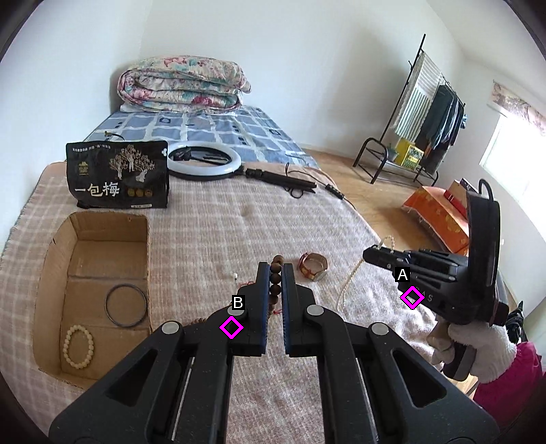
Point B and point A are 15.6cm apart.
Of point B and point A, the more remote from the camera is point A.
